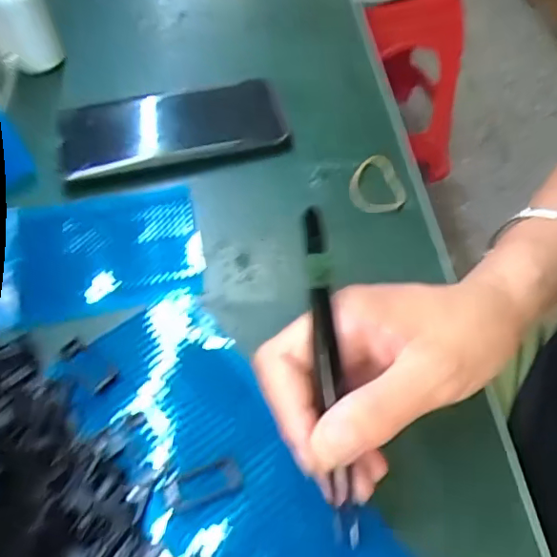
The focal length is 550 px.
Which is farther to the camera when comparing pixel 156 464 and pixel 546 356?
pixel 546 356

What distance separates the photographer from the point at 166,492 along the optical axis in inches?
10.25

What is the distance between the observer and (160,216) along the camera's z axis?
0.35 m

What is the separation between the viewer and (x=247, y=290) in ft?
1.08

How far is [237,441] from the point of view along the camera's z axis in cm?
27.7

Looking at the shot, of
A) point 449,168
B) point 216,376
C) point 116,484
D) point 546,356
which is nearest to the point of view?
point 116,484

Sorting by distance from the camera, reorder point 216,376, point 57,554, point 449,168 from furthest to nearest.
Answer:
point 449,168
point 216,376
point 57,554

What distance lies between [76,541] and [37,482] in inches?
1.27

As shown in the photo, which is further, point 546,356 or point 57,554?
point 546,356

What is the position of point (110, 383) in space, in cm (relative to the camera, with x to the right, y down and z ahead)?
(-9.0, 5.6, 29.1)

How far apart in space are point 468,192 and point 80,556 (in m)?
1.40

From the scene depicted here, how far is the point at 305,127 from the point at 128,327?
19.7 cm

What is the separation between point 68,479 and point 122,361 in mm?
67

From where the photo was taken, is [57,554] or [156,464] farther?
[156,464]

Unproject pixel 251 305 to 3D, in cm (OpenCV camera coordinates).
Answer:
(-1.6, 1.6, 32.3)

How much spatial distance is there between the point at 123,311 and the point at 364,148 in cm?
20.3

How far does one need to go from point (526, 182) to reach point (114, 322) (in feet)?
4.60

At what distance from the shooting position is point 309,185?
1.221 ft

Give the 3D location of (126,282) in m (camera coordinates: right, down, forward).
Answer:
(-0.092, 0.003, 0.330)

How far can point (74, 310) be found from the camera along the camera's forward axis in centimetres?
31.8

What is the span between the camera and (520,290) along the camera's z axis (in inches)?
9.90

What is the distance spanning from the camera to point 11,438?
0.26 metres

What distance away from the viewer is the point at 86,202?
0.37 metres
